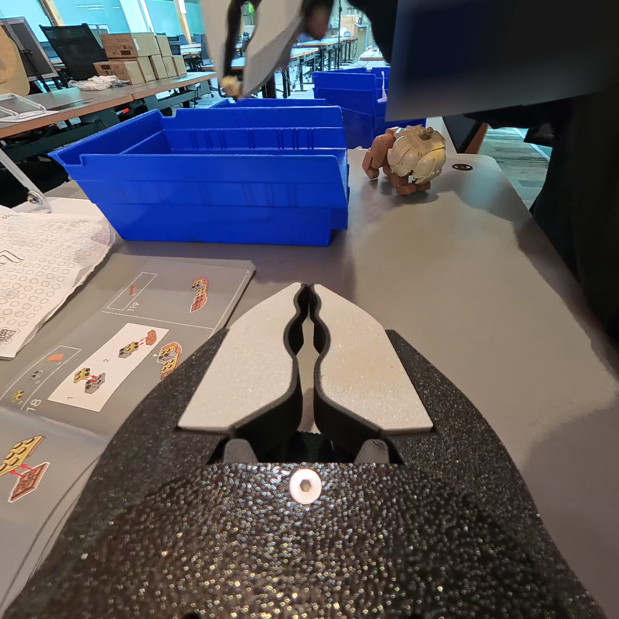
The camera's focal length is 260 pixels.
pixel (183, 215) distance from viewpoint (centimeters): 29.3
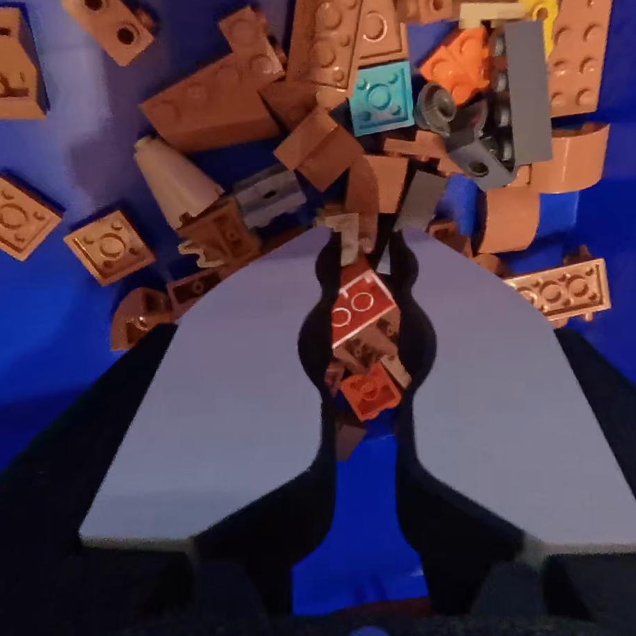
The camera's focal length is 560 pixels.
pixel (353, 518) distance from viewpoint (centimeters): 19.0
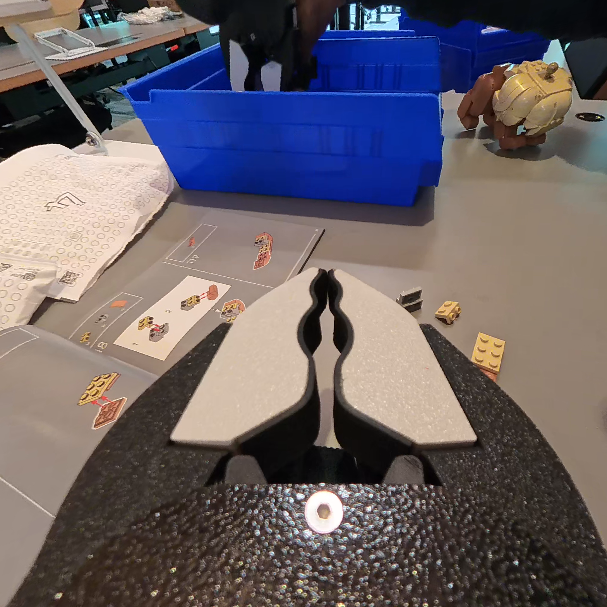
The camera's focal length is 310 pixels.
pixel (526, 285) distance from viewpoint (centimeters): 22.2
